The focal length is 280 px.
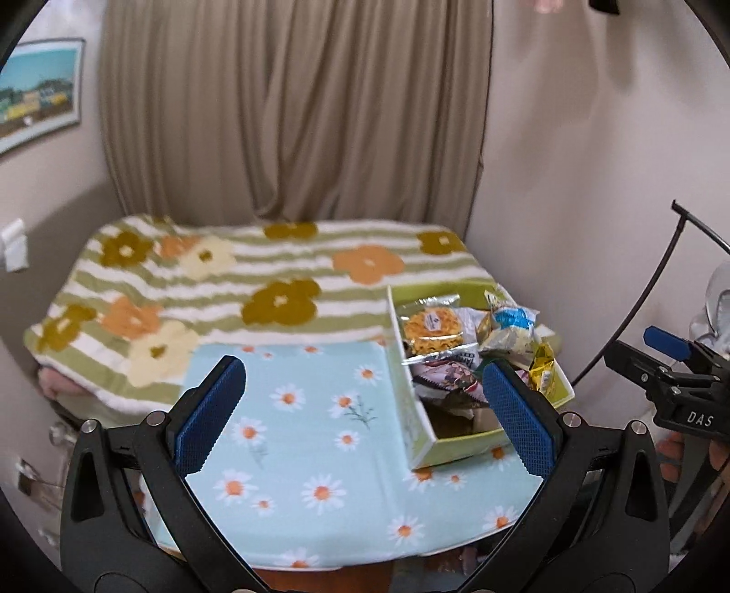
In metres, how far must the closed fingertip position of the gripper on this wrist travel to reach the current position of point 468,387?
0.23

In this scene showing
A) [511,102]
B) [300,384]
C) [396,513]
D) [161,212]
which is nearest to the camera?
[396,513]

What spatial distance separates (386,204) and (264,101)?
87.8cm

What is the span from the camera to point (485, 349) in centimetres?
42.3

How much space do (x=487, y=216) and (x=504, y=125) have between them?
0.49 meters

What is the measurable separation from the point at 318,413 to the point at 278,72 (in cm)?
141.4

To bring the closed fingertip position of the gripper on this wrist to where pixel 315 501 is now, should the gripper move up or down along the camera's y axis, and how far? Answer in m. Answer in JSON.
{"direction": "down", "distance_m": 0.277}

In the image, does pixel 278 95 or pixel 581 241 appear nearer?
pixel 581 241

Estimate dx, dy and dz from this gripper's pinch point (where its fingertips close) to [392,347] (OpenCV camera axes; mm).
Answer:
(49, 83, 348)

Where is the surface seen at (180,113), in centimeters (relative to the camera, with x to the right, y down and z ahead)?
(-102.1, -92.6, 110.0)

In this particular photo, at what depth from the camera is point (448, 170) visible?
1410 millimetres

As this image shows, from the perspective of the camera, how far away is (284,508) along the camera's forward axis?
0.929ft

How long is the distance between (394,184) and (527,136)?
2.497 ft

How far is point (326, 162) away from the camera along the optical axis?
137.7 cm

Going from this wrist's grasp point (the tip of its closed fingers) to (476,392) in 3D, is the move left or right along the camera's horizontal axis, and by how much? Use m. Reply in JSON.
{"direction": "right", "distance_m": 0.134}

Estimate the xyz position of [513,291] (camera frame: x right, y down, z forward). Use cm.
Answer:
(68.2, 5.0, 115.2)

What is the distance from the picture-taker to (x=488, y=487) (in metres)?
0.31

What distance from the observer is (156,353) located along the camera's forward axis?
2.160 ft

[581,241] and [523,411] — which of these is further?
[581,241]

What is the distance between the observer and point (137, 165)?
112.9 centimetres

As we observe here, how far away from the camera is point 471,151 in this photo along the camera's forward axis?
1.32 meters

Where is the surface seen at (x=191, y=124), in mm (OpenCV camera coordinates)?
(-948, -852, 1147)

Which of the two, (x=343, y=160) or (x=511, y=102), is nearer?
(x=511, y=102)

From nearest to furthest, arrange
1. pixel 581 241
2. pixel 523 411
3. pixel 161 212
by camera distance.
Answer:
pixel 523 411
pixel 581 241
pixel 161 212

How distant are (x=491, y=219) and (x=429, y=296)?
99.8 centimetres

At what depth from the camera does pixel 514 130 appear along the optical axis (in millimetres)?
1021

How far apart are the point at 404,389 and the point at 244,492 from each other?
0.29 m
